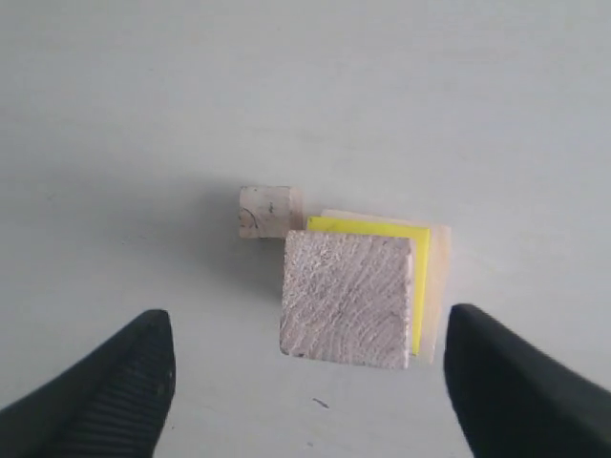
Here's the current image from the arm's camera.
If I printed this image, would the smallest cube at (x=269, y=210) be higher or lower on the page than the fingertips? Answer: higher
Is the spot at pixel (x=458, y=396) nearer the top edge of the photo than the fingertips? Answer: no
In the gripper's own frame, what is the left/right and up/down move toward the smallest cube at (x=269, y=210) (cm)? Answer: left: 2.4; down: 4.9
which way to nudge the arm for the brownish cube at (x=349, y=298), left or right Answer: right
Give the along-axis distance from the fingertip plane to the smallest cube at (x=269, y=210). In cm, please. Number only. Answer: 22.8
